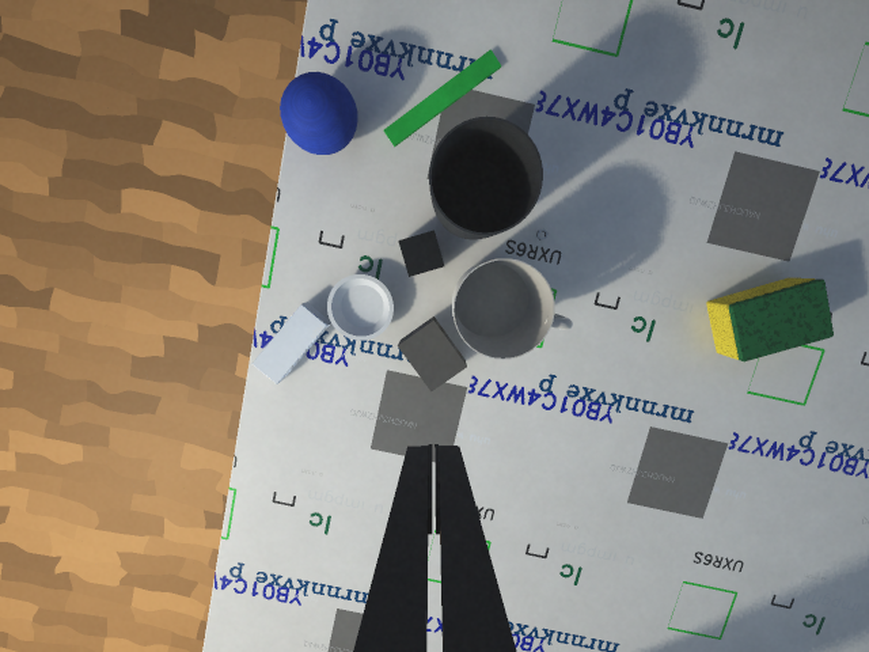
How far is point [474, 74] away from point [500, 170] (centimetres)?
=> 9.0 centimetres
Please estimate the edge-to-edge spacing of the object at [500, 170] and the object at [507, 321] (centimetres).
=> 1.9 centimetres
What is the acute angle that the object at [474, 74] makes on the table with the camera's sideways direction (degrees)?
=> 35 degrees
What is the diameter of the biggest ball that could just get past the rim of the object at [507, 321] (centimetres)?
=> 8.1 centimetres
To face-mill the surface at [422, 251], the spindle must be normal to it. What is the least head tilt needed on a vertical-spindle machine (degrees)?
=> 0 degrees
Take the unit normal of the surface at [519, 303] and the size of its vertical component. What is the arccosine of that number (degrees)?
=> 1 degree
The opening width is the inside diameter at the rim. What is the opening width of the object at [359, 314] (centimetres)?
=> 5.7 centimetres
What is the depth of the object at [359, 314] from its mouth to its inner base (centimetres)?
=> 1.3 centimetres
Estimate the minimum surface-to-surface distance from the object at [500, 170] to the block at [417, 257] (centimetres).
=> 0.9 centimetres
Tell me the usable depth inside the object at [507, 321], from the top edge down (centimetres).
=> 8.5 centimetres
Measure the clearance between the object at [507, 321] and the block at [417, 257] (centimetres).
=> 1.8 centimetres
